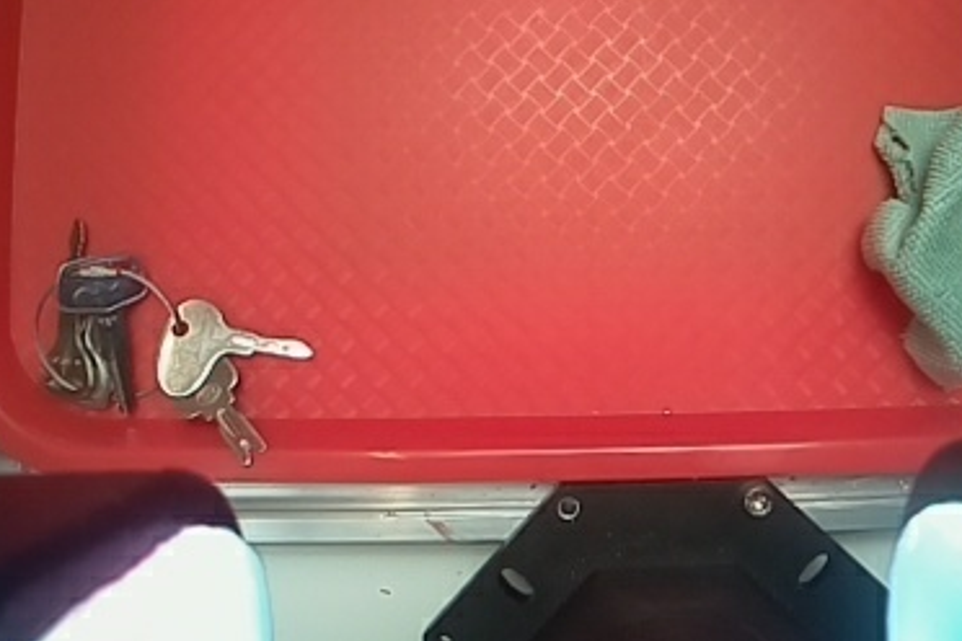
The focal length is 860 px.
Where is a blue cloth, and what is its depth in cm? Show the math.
Pixel: (945, 231)
Edges: (928, 375), (945, 109)
Size in the image = √((945 - 928)² + (375 - 109)²) = 267 px
Physical size ≈ 9.6 cm
Depth = focal length × physical size / size in the image = 860 × 9.6 / 267 = 30.9 cm
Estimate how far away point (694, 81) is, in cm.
31.7
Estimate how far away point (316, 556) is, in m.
0.312
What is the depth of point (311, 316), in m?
0.309
